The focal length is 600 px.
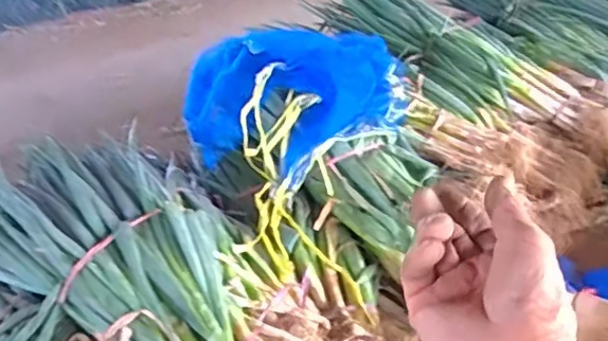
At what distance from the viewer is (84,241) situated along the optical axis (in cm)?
132.4

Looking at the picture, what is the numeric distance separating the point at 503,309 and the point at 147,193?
1182mm

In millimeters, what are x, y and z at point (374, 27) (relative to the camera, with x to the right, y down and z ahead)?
(275, -561, 2345)

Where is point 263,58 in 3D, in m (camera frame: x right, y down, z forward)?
(-0.114, -0.312, 1.679)

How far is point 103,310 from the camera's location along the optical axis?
1.144 meters

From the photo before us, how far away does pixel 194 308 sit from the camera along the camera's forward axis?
3.619ft

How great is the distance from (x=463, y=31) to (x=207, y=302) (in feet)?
5.406

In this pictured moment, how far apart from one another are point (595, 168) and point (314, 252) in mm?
1059

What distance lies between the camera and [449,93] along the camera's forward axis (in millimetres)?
2029

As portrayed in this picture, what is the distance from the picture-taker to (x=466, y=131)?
180.0cm

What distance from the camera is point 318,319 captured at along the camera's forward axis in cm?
124.7

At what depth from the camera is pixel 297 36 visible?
1634 mm

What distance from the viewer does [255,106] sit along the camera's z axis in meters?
1.528

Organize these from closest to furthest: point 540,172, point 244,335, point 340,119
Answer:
point 244,335 < point 340,119 < point 540,172

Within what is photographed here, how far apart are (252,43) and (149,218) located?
25.83 inches

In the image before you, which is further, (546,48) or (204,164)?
(546,48)

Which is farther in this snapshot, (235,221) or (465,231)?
(235,221)

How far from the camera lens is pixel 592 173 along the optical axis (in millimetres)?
1927

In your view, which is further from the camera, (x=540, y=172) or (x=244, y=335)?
(x=540, y=172)

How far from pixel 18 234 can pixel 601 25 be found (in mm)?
2414

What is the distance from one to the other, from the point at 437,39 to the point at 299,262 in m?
1.154

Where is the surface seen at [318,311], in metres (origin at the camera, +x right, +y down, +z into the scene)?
(0.032, 0.312, 1.323)

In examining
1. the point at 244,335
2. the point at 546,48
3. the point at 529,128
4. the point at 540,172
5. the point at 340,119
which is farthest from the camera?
the point at 546,48
